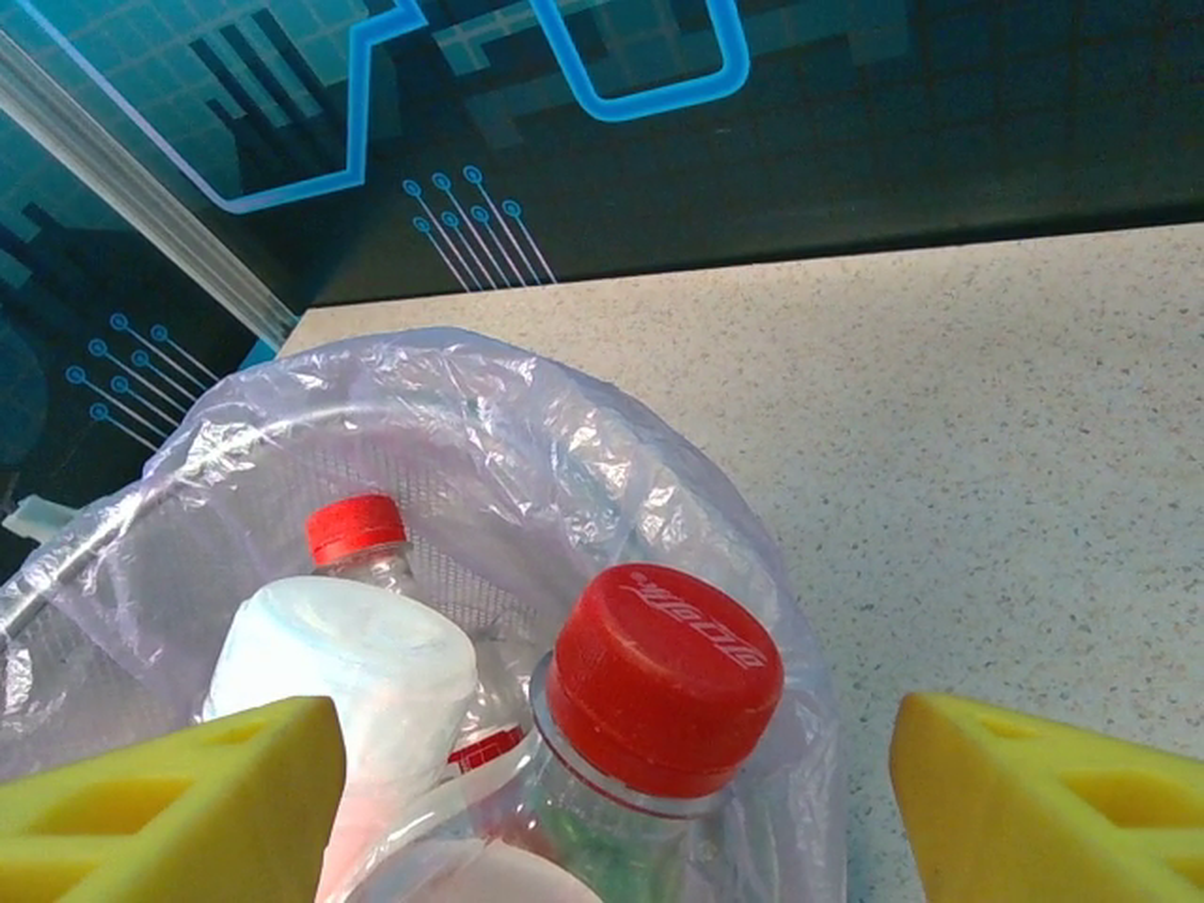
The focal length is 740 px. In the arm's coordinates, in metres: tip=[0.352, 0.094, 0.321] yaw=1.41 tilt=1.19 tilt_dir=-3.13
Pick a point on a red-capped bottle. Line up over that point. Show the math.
Red-capped bottle: pixel (659, 685)
Where the gripper would land: (615, 732)
Offset right in the picture ≈ 0.008 m
Offset up in the picture ≈ 0.003 m
Picture right, in the arm's axes = (cos(yaw), sin(yaw)) = (cos(1.41), sin(1.41)) = (0.160, 0.987)
Picture up, in the arm's axes = (-sin(yaw), cos(yaw)) = (-0.987, 0.160)
Move = offset right × picture right + offset up × picture up = 0.008 × (0.160, 0.987) + 0.003 × (-0.987, 0.160) = (-0.002, 0.008) m
Goal = tip + move = (0.352, 0.094) + (-0.002, 0.008) = (0.350, 0.102) m
Length of the move = √((-0.002)² + 0.008²) = 0.008 m
Lined up before the move (within 0.02 m)? 0.008 < 0.02, so yes
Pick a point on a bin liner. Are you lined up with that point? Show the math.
Bin liner: pixel (533, 478)
Where the gripper would land: (615, 732)
Offset right in the picture ≈ -0.030 m
Offset up in the picture ≈ 0.068 m
Picture right, in the arm's axes = (cos(yaw), sin(yaw)) = (cos(1.41), sin(1.41)) = (0.160, 0.987)
Picture up, in the arm's axes = (-sin(yaw), cos(yaw)) = (-0.987, 0.160)
Move = offset right × picture right + offset up × picture up = -0.030 × (0.160, 0.987) + 0.068 × (-0.987, 0.160) = (-0.072, -0.019) m
Goal = tip + move = (0.352, 0.094) + (-0.072, -0.019) = (0.280, 0.075) m
Length of the move = √((-0.072)² + (-0.019)²) = 0.074 m
Lined up (within 0.02 m)? 0.074 ≥ 0.02, so no
